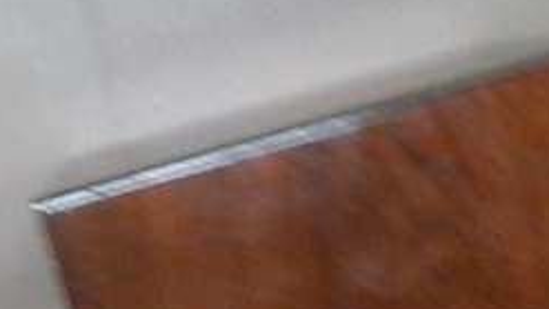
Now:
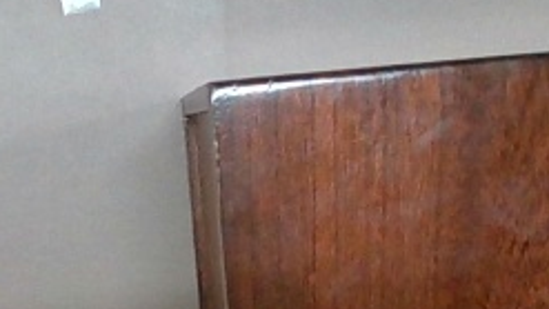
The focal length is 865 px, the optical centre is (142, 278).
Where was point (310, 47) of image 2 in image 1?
[192, 83]
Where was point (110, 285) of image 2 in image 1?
out of view
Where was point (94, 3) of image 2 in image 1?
out of view
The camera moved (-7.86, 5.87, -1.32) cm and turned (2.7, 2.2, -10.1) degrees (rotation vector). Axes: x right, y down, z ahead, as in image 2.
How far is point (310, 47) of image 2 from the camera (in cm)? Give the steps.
In image 1: (192, 83)
Lens distortion: small
Corrected for the turn = (192, 83) rotated by (-2.7, -2.2, 10.1) degrees = (188, 134)
Parallax in x = 188 − 310 = -122 px
Pixels from centre = 188 − 142 = 46 px
Depth = (focal length × move right − pixels from centre × move ahead) ÷ parallax = (865 × (-7.86) − 46 × (-1.32)) ÷ (-122) = (-6798.9 − (-60.72)) ÷ (-122) = -6738.18 ÷ (-122) = 55.2 cm
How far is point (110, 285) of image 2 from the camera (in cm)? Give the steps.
In image 1: out of view, so can't triangulate
Depth by eye ≈ 58.0 cm
